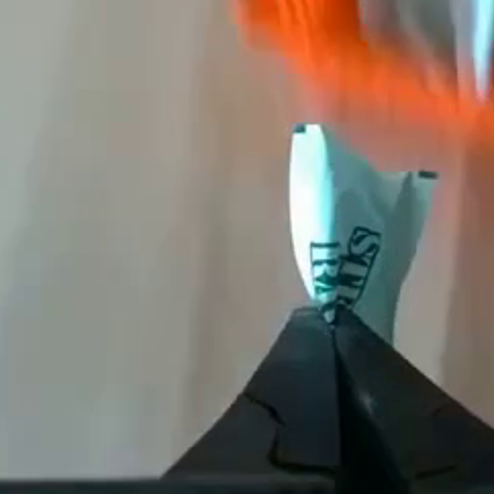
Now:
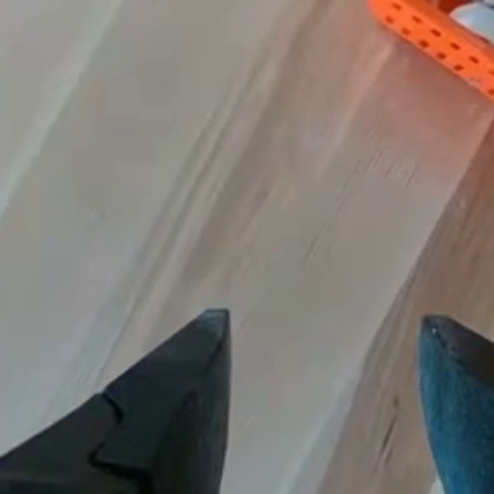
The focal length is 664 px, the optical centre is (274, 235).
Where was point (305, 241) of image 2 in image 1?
hidden
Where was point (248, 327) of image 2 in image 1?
out of view
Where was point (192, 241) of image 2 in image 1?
hidden
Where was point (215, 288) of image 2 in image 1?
out of view
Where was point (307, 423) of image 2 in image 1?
out of view
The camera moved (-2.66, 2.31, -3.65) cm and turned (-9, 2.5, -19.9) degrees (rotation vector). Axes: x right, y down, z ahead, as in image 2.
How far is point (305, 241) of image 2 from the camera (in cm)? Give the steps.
Match in image 1: hidden, so can't triangulate
Estimated depth ≈ 23.5 cm
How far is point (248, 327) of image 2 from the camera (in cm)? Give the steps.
Match in image 1: out of view, so can't triangulate
Estimated depth ≈ 23.4 cm
